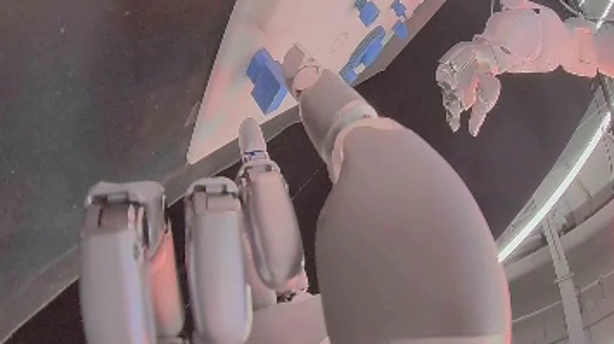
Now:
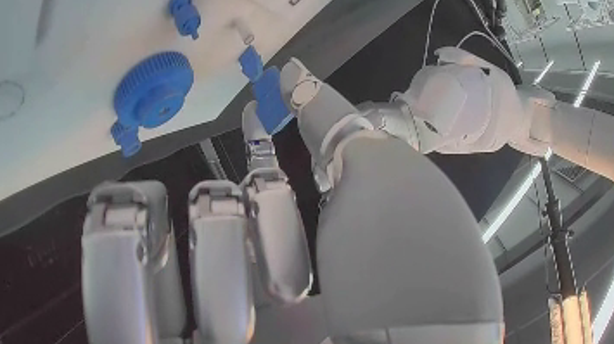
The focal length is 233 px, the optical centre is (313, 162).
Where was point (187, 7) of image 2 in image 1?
[401, 5]
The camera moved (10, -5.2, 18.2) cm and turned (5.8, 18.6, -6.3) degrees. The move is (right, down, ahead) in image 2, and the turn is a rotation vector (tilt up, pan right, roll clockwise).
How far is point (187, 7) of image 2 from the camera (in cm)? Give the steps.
In image 1: (401, 5)
Lens distortion: too large to triangulate
Depth ≈ 10.1 cm
